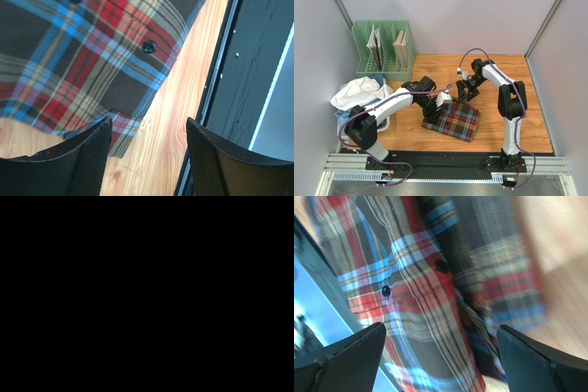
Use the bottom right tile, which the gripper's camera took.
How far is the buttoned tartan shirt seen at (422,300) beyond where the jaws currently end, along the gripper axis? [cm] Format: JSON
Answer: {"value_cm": 2.7}
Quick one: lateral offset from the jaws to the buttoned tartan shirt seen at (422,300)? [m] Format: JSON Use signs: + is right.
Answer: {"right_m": -0.015}
